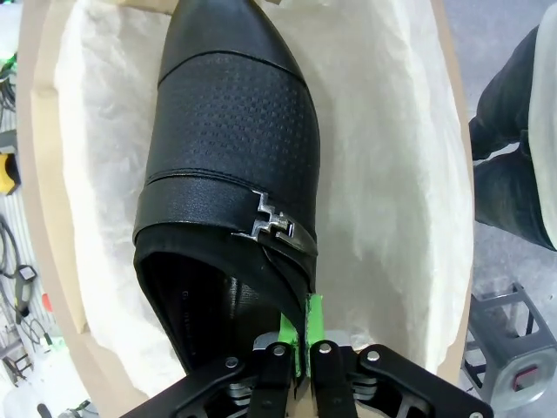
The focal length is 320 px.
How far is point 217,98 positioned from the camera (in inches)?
5.05

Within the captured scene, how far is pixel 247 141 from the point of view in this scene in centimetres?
12.6

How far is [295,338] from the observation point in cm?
11.1

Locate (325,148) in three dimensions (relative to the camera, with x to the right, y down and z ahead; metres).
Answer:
(0.040, -0.059, 0.262)

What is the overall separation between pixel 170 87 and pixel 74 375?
0.714m

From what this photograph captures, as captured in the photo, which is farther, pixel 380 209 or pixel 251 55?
pixel 380 209

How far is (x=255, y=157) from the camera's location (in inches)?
4.96

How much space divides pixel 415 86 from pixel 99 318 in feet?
1.244

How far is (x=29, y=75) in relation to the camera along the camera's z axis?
0.348m

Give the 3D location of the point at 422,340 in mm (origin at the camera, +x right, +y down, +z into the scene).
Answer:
(80, 67, 152)

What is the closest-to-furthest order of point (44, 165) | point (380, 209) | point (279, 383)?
point (279, 383) → point (380, 209) → point (44, 165)

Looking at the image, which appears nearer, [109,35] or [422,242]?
[422,242]

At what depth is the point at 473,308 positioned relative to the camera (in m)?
1.016

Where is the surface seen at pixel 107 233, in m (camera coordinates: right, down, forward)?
(-0.116, 0.011, 0.194)

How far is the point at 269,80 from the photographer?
137mm

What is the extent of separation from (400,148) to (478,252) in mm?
1173

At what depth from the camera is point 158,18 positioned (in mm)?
216

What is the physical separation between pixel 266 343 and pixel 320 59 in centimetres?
23.1

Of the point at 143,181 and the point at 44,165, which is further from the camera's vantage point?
the point at 44,165

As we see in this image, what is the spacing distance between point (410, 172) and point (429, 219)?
0.078 feet

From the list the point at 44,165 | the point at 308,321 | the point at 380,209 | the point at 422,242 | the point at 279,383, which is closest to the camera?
the point at 279,383

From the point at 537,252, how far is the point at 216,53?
140.1 cm

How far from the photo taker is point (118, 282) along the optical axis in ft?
0.656
